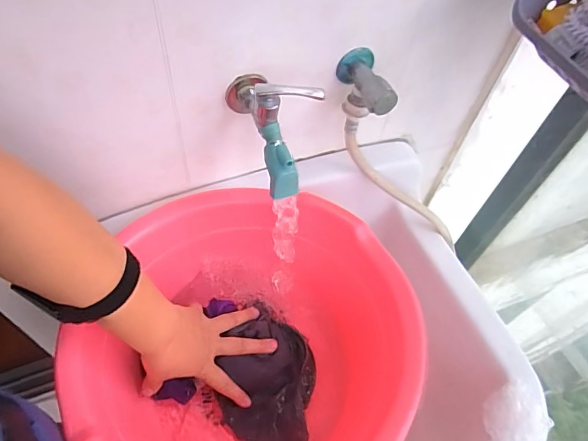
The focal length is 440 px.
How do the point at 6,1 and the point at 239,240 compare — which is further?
the point at 239,240

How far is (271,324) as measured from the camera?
60.3 cm

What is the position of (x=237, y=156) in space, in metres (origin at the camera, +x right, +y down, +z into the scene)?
(-0.076, -0.086, 0.587)

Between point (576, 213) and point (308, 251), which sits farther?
point (576, 213)

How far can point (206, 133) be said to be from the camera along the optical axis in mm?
532

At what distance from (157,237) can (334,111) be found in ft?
0.916

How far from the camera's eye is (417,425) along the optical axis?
1.951ft

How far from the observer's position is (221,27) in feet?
1.440

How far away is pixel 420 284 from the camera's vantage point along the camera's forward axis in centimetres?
69.7

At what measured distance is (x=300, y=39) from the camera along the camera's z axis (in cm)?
48.0

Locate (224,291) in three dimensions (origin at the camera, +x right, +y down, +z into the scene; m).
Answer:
(-0.097, 0.100, 0.615)

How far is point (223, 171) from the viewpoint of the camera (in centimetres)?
59.8

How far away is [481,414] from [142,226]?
1.606 ft

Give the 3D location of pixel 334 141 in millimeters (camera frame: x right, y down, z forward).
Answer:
(58, -112, 625)

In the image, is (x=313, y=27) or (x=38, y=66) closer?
(x=38, y=66)

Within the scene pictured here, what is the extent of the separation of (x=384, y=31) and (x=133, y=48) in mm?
283

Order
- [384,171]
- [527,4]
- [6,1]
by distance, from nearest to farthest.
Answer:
[6,1] < [527,4] < [384,171]

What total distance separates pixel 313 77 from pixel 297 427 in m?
0.420

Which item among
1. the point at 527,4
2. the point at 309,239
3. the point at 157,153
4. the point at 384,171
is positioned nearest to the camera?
the point at 527,4

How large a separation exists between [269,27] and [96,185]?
270 mm

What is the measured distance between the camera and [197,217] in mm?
578

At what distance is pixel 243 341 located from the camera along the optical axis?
557 millimetres

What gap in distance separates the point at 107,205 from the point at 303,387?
33.7 cm
